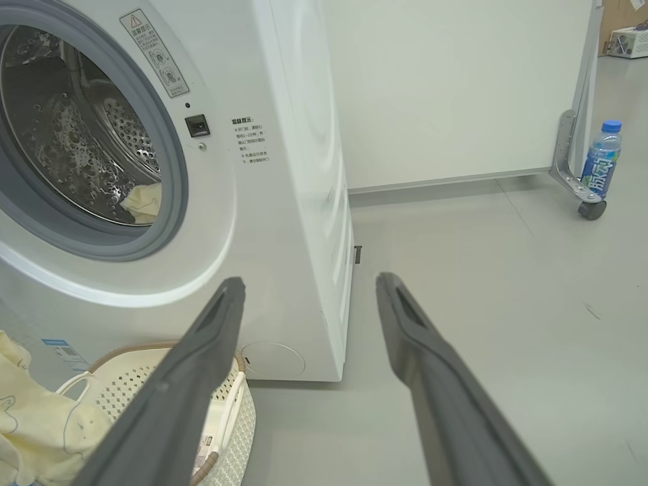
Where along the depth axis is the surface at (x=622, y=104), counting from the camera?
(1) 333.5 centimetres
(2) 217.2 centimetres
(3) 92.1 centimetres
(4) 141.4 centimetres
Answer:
4
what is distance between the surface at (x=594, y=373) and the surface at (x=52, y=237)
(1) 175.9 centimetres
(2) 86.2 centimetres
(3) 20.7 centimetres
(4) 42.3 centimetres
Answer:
2
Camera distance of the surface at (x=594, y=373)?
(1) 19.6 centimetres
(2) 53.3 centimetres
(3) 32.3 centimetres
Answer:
2
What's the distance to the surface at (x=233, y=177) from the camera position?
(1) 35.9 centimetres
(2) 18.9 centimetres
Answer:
1
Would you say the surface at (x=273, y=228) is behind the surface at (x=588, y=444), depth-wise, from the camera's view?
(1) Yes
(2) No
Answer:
2
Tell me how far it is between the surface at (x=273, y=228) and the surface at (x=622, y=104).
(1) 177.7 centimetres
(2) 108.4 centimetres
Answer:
1
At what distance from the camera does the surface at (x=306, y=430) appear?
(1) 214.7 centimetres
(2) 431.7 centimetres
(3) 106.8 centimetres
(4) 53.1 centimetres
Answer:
4
